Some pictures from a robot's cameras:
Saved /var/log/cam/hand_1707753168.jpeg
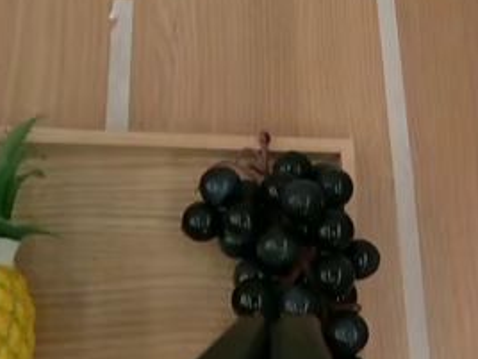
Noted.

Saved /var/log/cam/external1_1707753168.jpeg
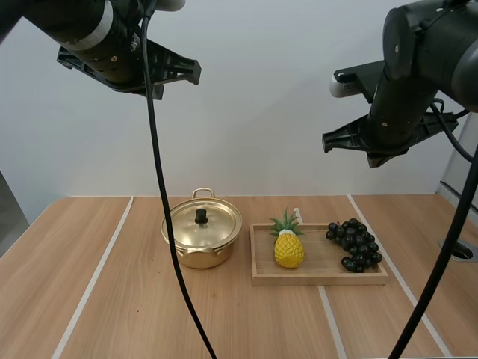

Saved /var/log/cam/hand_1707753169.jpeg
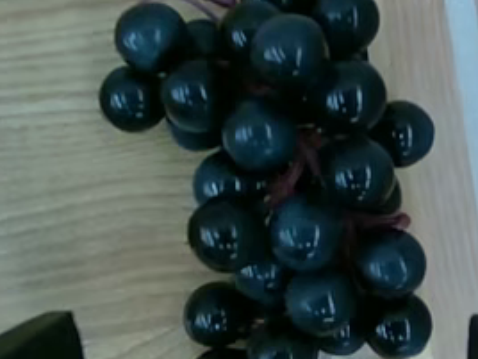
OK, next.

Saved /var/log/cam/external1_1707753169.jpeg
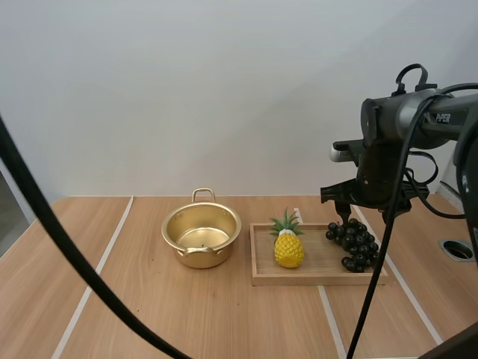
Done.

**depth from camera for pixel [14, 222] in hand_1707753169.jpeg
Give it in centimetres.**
24.0 cm, roughly.

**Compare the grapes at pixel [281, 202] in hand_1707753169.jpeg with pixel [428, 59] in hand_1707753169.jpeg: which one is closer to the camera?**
Looks like the grapes at pixel [281, 202] in hand_1707753169.jpeg.

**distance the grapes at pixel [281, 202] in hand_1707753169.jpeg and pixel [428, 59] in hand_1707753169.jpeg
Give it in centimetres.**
~9.5 cm

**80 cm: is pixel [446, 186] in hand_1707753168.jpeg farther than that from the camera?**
no

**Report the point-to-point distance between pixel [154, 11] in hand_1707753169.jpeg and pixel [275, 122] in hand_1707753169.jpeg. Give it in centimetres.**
Looks like 4.9 cm.

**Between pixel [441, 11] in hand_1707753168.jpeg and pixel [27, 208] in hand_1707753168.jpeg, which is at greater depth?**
Pixel [441, 11] in hand_1707753168.jpeg lies farther out.

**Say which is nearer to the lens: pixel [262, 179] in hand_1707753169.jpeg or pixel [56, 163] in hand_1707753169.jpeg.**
Pixel [262, 179] in hand_1707753169.jpeg, by the look of it.

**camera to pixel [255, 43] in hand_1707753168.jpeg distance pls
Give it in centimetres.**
Maybe 42.6 cm.

